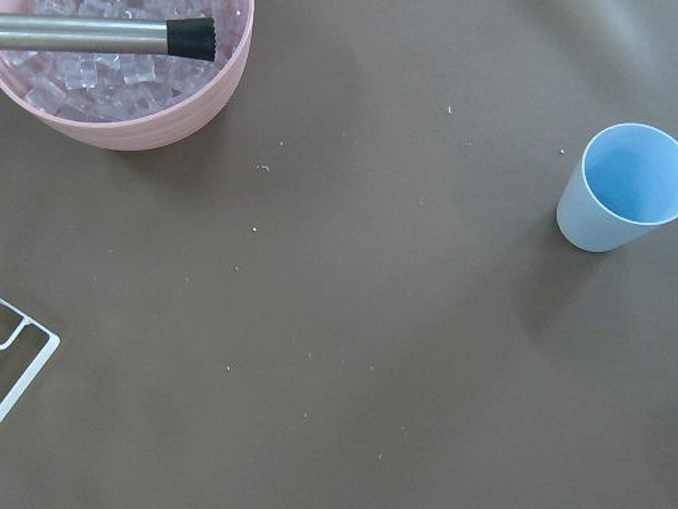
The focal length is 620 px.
Prompt: Camera distance of the spot at pixel <406, 47> in inches?
Response: 21.9 inches

Prompt: Camera distance of the spot at pixel <323, 135> in inches?
Response: 20.7 inches

Prompt: Camera distance of the spot at pixel <231, 91> in inches?
Response: 18.7 inches

Prompt: Camera distance of the spot at pixel <133, 492> in inches?
Response: 16.8 inches

Prompt: Camera distance of the spot at pixel <653, 64> in inches?
Response: 21.7 inches

Prompt: Camera distance of the spot at pixel <91, 396> in inches?
Response: 17.7 inches

Prompt: How far is the spot at pixel <406, 47> from the spot at pixel <653, 64> in inches?
Response: 8.6 inches

